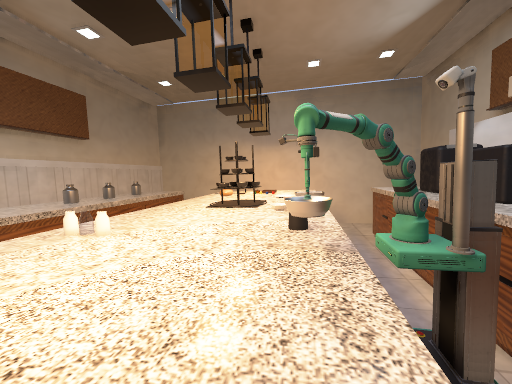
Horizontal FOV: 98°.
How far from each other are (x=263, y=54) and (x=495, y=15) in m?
3.049

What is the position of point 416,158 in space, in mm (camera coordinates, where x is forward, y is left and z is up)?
(4911, -3541, 739)

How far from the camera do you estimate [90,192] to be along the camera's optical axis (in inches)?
160.73

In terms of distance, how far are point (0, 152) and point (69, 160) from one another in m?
0.877

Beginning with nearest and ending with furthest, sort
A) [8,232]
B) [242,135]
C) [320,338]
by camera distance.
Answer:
1. [320,338]
2. [8,232]
3. [242,135]

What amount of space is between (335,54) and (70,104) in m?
4.460

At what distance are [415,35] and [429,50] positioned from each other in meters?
0.576

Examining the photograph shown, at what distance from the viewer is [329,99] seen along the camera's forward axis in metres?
5.180

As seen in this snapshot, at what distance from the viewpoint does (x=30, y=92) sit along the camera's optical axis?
3.105 m

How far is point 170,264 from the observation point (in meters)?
0.786

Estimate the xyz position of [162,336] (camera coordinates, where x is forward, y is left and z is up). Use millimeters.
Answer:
(430, 181, -279)

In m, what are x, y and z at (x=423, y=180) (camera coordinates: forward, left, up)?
(2.956, -2.224, 0.153)

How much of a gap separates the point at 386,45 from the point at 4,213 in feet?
17.809

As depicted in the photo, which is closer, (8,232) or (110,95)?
(8,232)

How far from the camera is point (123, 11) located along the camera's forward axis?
2.904 feet

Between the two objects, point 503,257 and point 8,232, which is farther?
point 8,232

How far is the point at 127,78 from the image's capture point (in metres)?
4.291

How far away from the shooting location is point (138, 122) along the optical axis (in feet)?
17.602

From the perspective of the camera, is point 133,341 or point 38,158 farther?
point 38,158

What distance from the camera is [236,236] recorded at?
1118mm

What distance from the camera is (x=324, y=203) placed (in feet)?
2.515

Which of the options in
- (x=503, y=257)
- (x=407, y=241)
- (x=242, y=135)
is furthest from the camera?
(x=242, y=135)

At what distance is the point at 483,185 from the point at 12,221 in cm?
338.3
